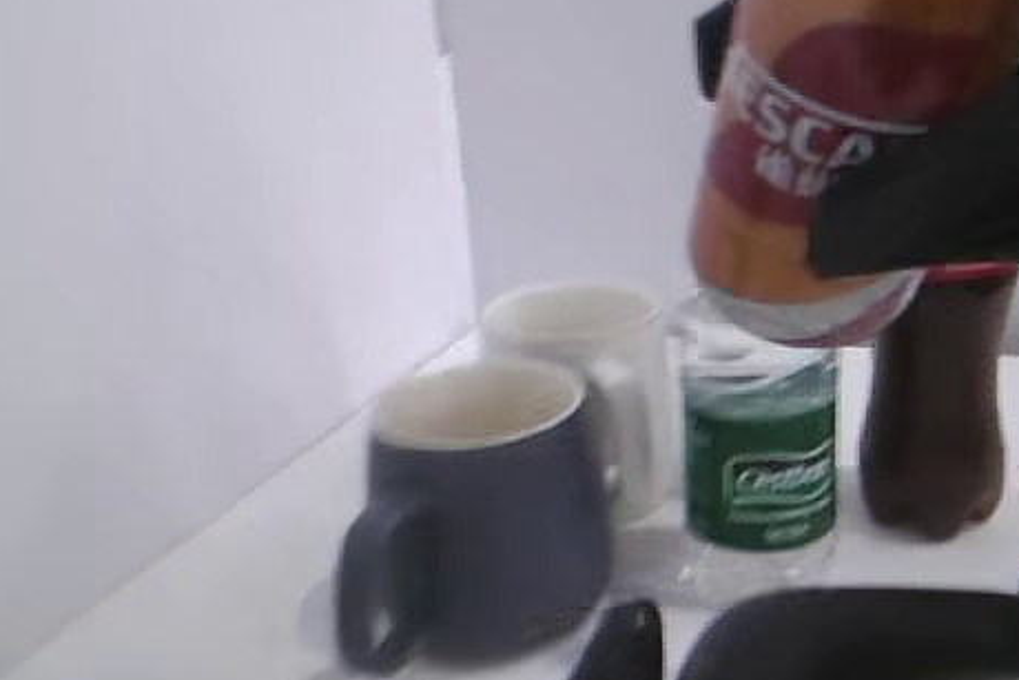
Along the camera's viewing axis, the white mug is 19.7 inches out.
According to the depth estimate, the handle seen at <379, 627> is 14.1 inches from the camera.
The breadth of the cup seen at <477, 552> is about 3.7 inches.
